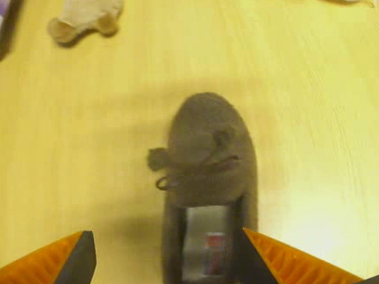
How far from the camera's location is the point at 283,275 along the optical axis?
0.102 m

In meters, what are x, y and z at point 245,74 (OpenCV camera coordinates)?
(0.070, -0.095, 0.345)

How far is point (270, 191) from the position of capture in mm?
291

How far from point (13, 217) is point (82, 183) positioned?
0.429 feet

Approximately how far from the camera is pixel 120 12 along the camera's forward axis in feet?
1.407

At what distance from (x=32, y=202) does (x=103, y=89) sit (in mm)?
206

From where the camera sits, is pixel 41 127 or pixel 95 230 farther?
pixel 41 127

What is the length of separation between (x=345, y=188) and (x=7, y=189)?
1.433 feet

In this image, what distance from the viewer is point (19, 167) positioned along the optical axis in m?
0.362

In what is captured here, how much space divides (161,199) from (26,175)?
20.1 centimetres

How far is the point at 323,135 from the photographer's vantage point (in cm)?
29.9

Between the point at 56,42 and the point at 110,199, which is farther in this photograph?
the point at 56,42

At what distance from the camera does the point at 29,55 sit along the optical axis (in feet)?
1.441

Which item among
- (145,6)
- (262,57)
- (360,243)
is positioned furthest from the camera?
(145,6)

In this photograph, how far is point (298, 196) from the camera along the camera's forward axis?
0.283 meters

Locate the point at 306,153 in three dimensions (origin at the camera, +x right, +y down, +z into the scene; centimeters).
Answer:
(12.8, 1.5, 29.7)

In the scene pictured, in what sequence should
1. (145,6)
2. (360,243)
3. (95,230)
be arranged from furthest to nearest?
1. (145,6)
2. (95,230)
3. (360,243)

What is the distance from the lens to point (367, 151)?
28.1cm

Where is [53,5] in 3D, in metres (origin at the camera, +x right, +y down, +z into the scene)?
(-0.276, -0.320, 0.481)

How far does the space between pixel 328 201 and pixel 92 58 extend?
38.7 cm

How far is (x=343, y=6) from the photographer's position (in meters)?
0.355

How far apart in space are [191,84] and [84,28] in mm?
206
